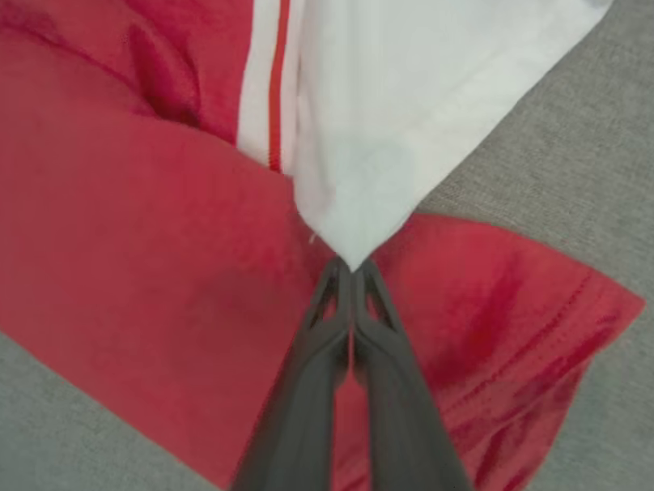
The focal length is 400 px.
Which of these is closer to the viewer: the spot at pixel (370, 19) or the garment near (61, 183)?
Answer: the spot at pixel (370, 19)
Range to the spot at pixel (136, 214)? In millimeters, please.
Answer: about 144 millimeters
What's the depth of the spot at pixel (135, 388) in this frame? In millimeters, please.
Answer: about 153 millimeters
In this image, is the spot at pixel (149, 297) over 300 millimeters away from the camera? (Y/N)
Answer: N
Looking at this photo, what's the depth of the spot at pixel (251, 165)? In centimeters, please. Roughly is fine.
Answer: about 14 centimeters
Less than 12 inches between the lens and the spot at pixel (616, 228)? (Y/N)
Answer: Y
